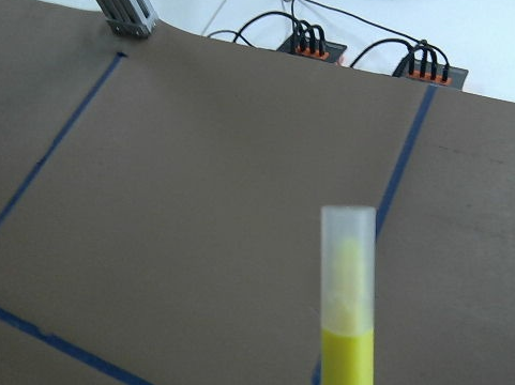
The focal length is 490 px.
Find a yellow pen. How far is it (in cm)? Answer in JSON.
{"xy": [348, 227], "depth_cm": 11.9}
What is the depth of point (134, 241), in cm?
56.4
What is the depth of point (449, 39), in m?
0.768
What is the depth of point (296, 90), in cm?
64.3
